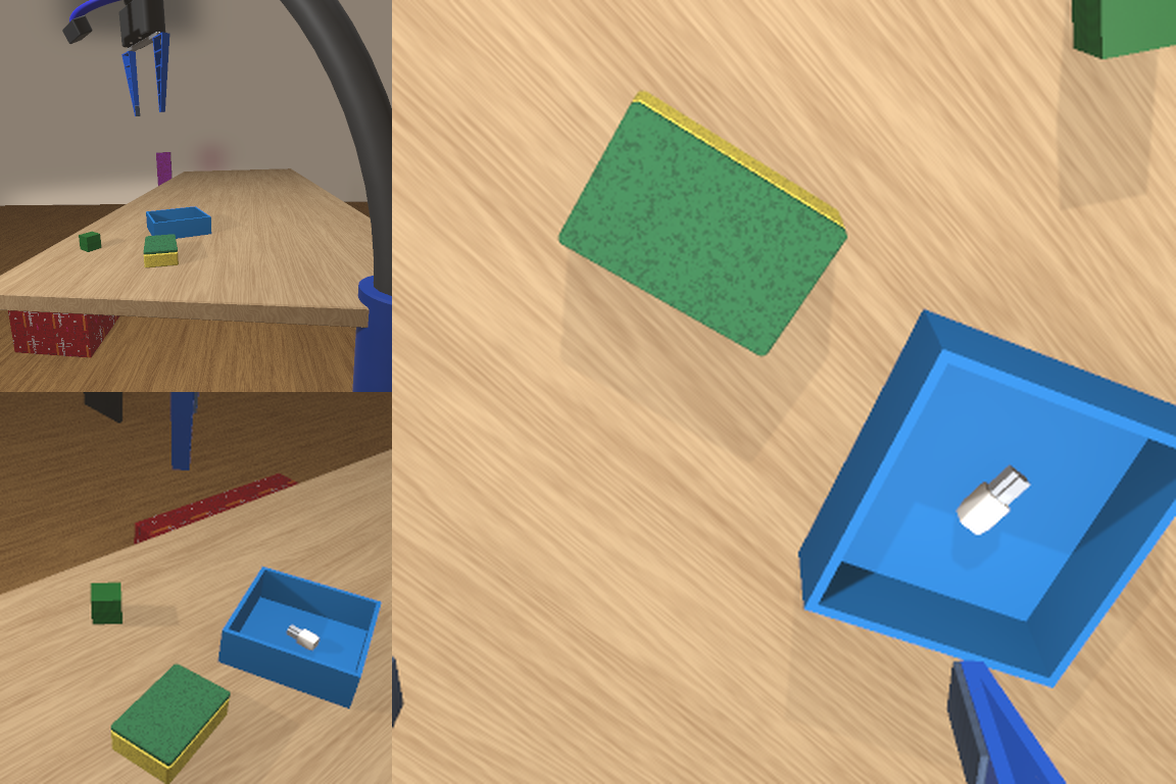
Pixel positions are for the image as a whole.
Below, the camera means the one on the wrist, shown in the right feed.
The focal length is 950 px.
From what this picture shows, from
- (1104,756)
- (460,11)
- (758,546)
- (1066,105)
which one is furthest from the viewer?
(1104,756)

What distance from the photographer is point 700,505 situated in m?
0.471

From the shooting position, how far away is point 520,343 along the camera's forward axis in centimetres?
42.8

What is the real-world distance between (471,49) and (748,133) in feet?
0.376

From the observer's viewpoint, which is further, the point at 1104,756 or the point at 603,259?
the point at 1104,756

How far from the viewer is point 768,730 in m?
0.539

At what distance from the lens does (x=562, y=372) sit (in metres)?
0.436

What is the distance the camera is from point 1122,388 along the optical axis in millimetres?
444

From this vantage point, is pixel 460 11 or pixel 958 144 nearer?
pixel 460 11

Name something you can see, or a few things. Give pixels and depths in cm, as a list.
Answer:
- tray (1047,532): 48.3 cm
- sponge (703,225): 37.5 cm
- plug (990,501): 45.6 cm

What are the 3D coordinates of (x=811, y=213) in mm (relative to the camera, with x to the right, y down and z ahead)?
(11, -70, 375)

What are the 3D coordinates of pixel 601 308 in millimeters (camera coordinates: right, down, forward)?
(-82, -37, 423)

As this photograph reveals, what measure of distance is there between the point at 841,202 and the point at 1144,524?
20.0cm

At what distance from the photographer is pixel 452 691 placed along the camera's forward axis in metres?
0.518

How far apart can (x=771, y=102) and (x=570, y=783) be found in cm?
40.1

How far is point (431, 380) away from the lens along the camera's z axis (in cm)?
43.4

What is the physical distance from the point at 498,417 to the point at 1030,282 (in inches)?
9.87

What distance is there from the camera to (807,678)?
523 mm
